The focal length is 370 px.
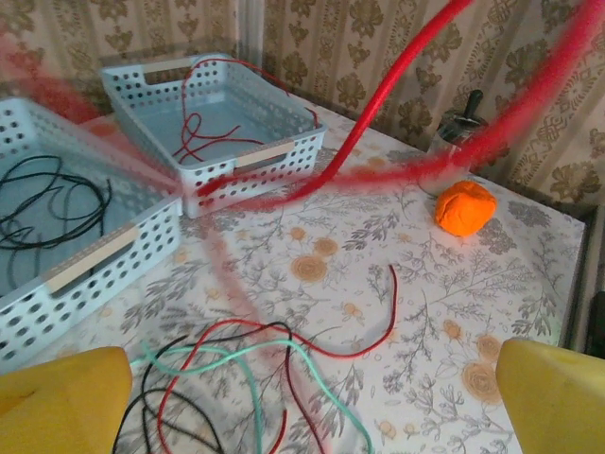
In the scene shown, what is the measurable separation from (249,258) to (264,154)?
0.400 feet

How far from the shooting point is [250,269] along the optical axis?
40.3cm

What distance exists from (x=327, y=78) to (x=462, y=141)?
37.3 cm

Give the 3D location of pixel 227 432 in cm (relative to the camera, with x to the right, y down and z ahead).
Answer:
(-6.1, 15.9, 28.3)

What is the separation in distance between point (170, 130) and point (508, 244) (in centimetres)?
51.9

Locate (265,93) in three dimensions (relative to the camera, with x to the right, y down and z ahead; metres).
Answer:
(-0.063, -0.208, 0.570)

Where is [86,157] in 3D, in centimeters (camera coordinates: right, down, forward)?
(-26.0, -8.3, 43.3)

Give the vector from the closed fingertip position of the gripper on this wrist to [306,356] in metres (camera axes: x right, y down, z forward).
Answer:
(-0.001, 0.082, 0.240)

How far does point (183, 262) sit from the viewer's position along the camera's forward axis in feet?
1.308

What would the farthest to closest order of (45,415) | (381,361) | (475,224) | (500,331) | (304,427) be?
(475,224) > (500,331) > (381,361) > (304,427) > (45,415)

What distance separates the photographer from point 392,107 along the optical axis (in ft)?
2.289

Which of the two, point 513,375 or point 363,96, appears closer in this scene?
point 513,375

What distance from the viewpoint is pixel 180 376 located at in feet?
1.016

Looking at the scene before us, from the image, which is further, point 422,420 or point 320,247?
point 320,247

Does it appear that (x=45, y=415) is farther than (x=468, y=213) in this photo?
No

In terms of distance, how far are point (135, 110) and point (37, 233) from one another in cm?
26.8

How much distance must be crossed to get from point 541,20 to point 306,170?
382 mm

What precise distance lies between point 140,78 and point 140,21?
0.119 m

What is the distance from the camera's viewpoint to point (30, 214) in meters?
0.418

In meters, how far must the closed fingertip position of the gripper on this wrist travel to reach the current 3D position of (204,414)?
0.237

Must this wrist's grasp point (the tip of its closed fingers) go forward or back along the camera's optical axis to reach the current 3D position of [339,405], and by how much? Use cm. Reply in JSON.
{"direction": "forward", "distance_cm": 21.2}

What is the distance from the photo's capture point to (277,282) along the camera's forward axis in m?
0.394

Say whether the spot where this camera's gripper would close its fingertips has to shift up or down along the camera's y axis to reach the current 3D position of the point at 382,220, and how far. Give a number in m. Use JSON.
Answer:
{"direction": "up", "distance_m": 0.043}

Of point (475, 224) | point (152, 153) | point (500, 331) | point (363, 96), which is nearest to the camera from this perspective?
point (500, 331)

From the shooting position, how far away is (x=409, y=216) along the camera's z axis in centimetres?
50.1

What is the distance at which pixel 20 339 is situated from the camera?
282 mm

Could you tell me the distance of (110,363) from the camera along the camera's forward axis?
0.086 m
